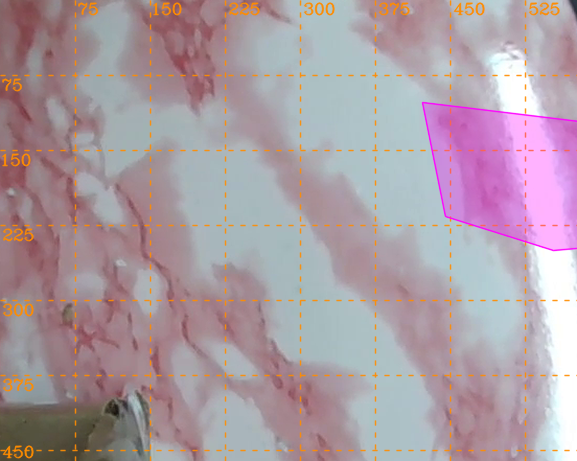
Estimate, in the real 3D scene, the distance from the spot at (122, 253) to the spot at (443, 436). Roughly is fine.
0.15 metres
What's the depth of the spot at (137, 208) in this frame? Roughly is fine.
0.28 metres
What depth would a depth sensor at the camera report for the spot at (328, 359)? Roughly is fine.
0.26 metres
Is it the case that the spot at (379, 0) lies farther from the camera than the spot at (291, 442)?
yes
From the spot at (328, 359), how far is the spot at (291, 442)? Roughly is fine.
0.03 metres
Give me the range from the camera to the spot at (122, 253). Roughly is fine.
0.28 metres
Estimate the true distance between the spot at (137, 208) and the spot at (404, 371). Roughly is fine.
0.12 metres
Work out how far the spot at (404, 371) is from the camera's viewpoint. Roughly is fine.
0.26 metres
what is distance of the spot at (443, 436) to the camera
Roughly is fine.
0.25 metres
